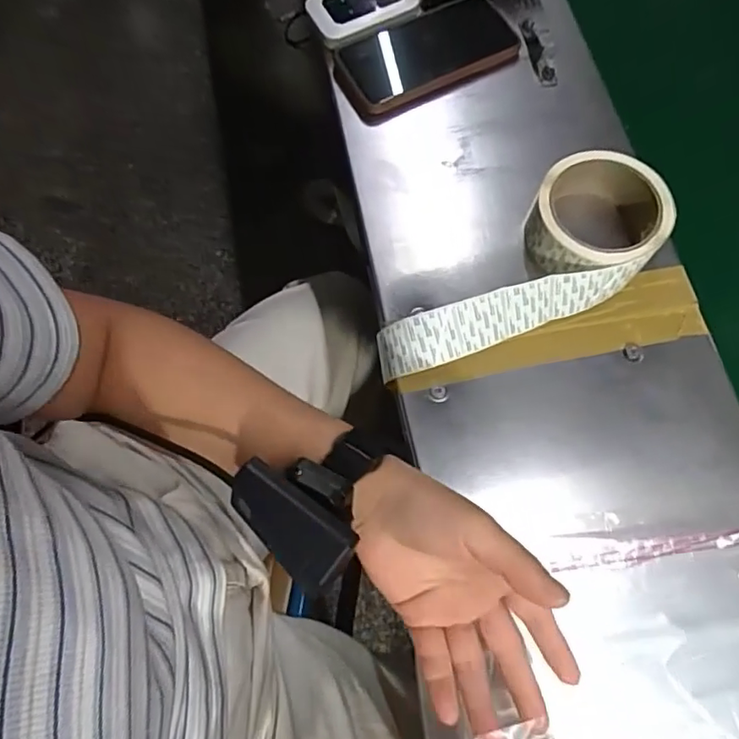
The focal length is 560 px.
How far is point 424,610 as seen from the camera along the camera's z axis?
30.9 centimetres

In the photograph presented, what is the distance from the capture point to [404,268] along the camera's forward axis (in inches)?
17.62

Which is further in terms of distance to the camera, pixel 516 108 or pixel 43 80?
pixel 43 80

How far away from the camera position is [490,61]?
50.1 cm

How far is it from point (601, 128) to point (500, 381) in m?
0.249

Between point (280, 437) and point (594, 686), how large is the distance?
24.7 cm

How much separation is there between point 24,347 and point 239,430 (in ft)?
0.382

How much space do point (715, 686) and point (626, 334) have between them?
0.776 feet

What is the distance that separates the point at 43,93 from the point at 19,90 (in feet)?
0.301

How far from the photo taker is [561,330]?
422 millimetres

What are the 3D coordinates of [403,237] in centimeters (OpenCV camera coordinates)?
(2.8, -10.8, 45.4)

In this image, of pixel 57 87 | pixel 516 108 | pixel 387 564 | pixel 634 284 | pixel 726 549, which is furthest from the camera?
pixel 57 87

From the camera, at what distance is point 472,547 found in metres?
0.274

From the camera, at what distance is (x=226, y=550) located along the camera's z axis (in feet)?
1.442

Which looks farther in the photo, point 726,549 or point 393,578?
point 726,549

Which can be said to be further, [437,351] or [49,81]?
[49,81]

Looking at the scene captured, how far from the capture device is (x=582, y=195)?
460 millimetres

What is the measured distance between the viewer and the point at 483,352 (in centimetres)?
41.3

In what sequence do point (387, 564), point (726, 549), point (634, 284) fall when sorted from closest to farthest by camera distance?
point (387, 564) < point (726, 549) < point (634, 284)

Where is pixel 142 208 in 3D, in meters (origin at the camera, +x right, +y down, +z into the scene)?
(-0.512, -0.363, 1.256)

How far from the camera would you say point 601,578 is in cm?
36.1

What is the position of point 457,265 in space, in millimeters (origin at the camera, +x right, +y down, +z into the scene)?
(72, -84, 451)

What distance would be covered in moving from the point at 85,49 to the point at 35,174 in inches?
14.48
